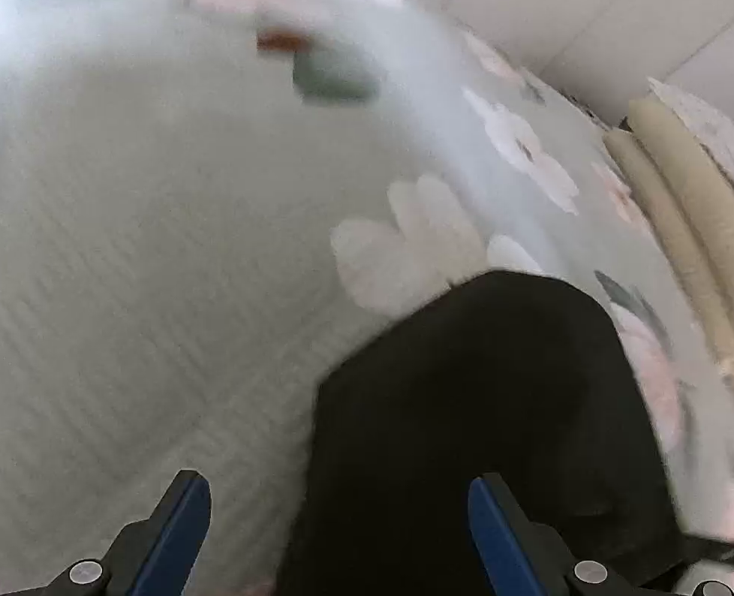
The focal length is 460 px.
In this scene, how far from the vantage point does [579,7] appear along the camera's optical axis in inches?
48.12

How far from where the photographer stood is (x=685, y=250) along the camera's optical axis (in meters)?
0.738

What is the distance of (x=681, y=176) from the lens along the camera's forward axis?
76.2 centimetres

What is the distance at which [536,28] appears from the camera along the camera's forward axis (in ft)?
4.248

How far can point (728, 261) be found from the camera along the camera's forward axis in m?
0.660

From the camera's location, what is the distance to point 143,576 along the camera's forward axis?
6.3 centimetres

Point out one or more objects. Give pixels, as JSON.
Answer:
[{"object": "black garment", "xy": [488, 443]}, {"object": "floral bedspread", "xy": [113, 264]}]

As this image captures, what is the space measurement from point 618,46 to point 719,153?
90.8cm

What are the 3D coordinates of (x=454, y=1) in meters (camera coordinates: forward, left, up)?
(1.224, -0.282, 0.947)

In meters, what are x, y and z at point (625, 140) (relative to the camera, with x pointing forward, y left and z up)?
(0.884, -0.582, 0.370)

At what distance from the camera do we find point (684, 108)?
0.788 metres

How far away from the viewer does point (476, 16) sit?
1.269 meters

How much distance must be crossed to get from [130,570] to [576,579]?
0.081 meters
